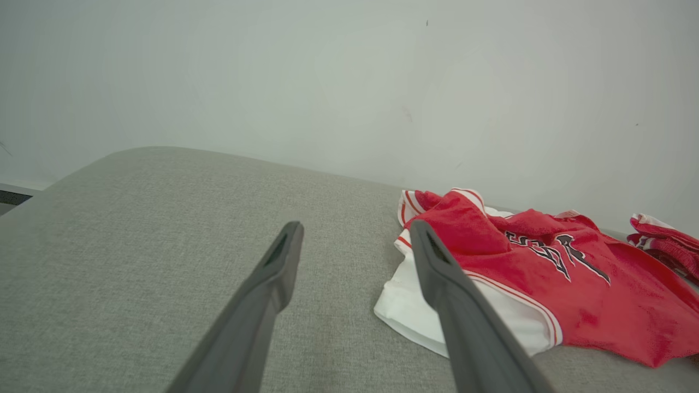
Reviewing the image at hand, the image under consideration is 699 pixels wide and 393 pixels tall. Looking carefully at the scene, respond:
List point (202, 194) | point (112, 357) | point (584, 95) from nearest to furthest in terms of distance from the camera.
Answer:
1. point (112, 357)
2. point (202, 194)
3. point (584, 95)

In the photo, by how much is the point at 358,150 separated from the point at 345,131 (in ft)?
0.175

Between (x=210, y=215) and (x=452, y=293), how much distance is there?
24.4cm

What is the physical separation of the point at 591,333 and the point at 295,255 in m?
0.274

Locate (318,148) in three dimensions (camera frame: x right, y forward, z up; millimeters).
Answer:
(-66, 592, 92)

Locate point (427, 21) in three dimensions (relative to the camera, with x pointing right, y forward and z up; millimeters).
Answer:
(141, 473, 302)

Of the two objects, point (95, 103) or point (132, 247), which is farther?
point (95, 103)

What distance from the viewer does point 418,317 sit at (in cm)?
18.5

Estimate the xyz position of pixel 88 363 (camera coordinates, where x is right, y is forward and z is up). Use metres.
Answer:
(-0.141, 0.137, -0.094)

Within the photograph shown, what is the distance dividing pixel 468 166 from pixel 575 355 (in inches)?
18.82

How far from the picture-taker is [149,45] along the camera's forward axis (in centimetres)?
47.6

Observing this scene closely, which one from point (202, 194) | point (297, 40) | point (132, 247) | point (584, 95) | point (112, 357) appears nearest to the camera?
point (112, 357)

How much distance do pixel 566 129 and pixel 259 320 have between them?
753 mm

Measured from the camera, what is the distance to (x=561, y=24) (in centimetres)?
48.1

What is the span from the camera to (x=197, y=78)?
20.09 inches

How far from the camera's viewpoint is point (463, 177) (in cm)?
64.8

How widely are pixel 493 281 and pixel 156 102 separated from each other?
0.645 m

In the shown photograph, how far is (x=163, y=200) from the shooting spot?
0.865 ft

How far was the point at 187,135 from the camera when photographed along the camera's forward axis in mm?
569

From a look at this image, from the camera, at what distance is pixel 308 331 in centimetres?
17.7

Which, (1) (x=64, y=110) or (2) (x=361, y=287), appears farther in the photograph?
(1) (x=64, y=110)

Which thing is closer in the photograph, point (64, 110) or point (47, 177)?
point (64, 110)

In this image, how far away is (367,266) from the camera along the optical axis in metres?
0.234
